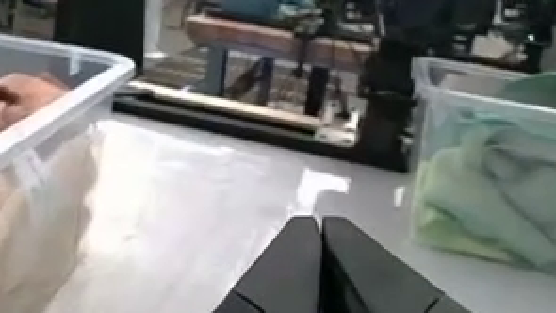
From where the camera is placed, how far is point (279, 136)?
0.78m

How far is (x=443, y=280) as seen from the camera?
51.8 cm

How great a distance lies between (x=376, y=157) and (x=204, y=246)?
1.060 ft

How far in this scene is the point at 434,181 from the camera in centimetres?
56.4

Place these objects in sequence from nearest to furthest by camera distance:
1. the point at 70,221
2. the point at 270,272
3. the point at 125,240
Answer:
the point at 270,272 → the point at 70,221 → the point at 125,240

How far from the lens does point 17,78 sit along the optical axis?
1.387 ft

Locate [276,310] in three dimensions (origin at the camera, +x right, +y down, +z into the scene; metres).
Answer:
(0.000, 0.018, 0.070)

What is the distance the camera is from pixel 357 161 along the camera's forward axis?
30.17 inches

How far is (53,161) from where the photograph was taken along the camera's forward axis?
1.215ft

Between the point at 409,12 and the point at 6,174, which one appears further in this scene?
the point at 409,12

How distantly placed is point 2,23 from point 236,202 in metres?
4.77

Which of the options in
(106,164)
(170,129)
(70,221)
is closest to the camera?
(70,221)

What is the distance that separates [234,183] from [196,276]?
187 millimetres

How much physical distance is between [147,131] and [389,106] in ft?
0.98

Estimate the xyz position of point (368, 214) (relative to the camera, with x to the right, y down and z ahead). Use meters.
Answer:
(0.091, 0.058, 0.622)

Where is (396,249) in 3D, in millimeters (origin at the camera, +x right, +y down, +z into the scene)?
(107, 84, 556)

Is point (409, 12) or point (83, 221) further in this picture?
point (409, 12)

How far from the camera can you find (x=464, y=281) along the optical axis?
20.48 inches

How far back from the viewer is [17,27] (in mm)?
4736

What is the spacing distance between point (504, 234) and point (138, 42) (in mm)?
3420

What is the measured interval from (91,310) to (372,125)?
1.469 ft

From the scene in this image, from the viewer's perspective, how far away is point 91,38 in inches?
141.13

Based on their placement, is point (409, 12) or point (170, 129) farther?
point (170, 129)
